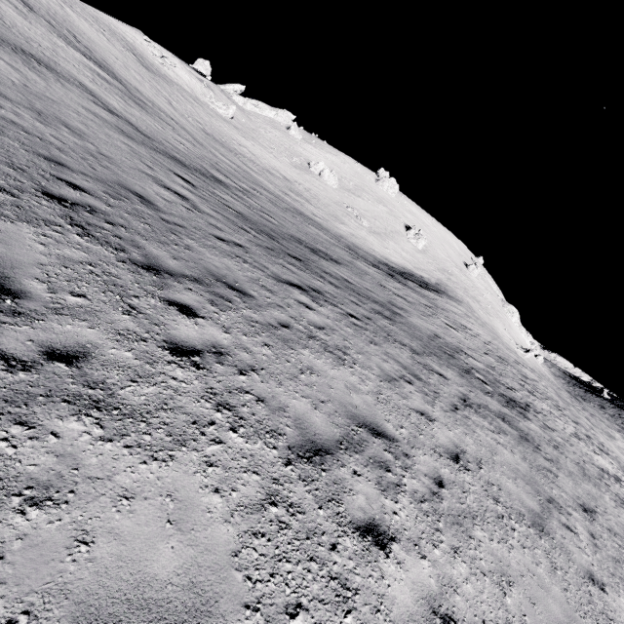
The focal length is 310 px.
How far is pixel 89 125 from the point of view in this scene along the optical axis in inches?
444

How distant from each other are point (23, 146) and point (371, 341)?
376 inches

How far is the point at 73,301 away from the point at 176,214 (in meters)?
5.75

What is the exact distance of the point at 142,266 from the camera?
17.7 ft

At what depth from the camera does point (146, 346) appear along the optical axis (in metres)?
3.93

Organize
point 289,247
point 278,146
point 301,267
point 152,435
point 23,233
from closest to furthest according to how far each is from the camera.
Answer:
1. point 152,435
2. point 23,233
3. point 301,267
4. point 289,247
5. point 278,146

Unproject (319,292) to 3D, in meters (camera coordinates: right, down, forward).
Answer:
(0.25, -0.65, 10.61)

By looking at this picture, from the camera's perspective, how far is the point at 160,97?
3369 cm

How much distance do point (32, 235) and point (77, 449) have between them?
3490 millimetres

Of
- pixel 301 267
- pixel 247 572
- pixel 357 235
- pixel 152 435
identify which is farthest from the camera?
pixel 357 235

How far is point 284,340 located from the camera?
6207 mm

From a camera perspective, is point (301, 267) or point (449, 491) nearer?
point (449, 491)

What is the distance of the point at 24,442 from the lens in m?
2.38

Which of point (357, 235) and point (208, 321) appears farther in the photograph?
point (357, 235)

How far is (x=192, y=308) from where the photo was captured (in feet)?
17.1

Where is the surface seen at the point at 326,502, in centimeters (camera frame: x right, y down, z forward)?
(16, 222, 364)

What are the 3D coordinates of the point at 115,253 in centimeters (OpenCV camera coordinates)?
(-329, -99, 523)

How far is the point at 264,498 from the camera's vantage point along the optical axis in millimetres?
3205

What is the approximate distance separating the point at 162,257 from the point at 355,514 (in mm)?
5441

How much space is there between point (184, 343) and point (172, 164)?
13149mm

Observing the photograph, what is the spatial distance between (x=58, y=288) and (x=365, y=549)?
4754 millimetres

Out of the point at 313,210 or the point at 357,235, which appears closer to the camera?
the point at 313,210

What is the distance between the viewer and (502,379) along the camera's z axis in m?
17.4
